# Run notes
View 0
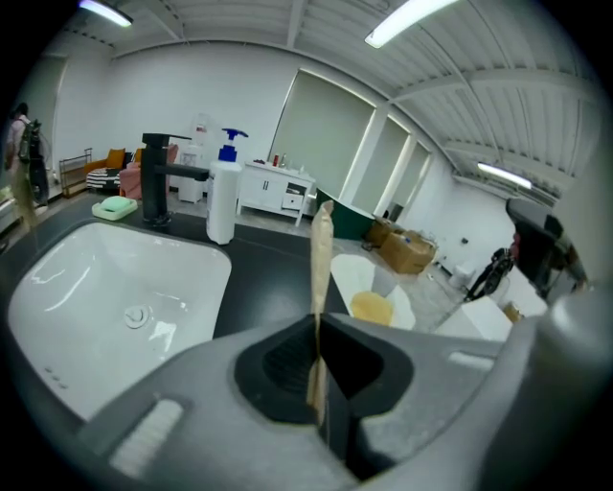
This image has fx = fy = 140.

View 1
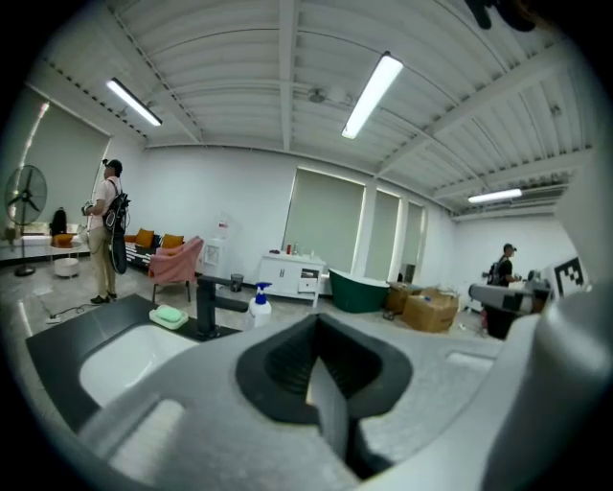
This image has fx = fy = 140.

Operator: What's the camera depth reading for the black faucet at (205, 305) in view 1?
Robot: 1.1 feet
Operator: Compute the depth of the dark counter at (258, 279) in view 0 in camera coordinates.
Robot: 0.7 feet
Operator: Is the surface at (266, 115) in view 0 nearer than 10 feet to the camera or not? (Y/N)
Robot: Y
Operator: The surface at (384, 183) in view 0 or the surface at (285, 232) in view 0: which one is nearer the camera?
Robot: the surface at (285, 232) in view 0
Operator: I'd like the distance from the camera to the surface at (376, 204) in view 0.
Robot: 10.2 feet
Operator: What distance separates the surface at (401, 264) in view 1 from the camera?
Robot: 10.6 feet
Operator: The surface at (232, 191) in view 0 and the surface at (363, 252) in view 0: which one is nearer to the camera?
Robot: the surface at (232, 191) in view 0
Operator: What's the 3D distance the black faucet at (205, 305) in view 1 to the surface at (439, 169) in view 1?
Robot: 11.9 feet
